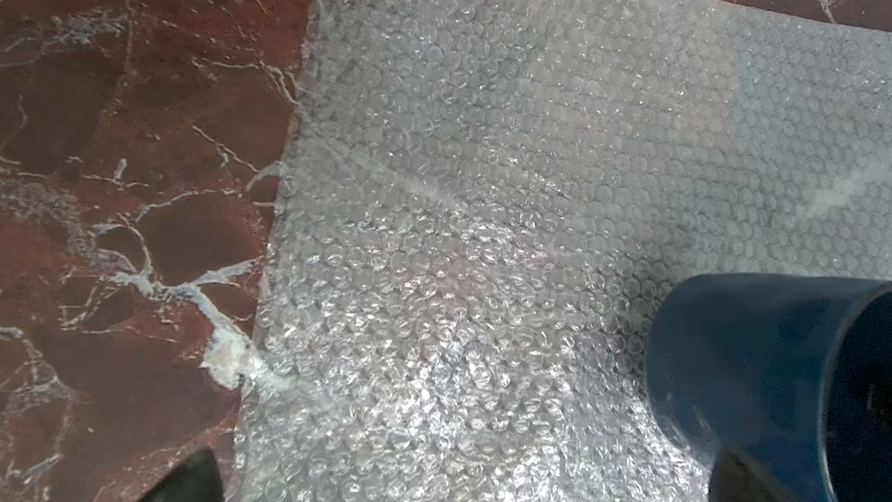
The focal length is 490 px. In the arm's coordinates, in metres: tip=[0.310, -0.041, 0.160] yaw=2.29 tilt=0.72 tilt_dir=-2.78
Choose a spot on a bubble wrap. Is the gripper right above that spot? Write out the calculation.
Bubble wrap: pixel (571, 136)
Going straight down, the gripper lands at: (374, 364)
Error right in the picture ≈ 0.105 m
Error up in the picture ≈ 0.110 m
Picture right, in the arm's axes = (cos(yaw), sin(yaw)) = (cos(2.29), sin(2.29)) = (-0.659, 0.752)
Picture up, in the arm's axes = (-sin(yaw), cos(yaw)) = (-0.752, -0.659)
Move = error right × picture right + error up × picture up = 0.105 × (-0.659, 0.752) + 0.110 × (-0.752, -0.659) = (-0.152, 0.006) m
Goal = tip + move = (0.310, -0.041) + (-0.152, 0.006) = (0.158, -0.035) m
Length of the move = √((-0.152)² + 0.006²) = 0.152 m
Lined up (within 0.02 m)? 0.152 ≥ 0.02, so no
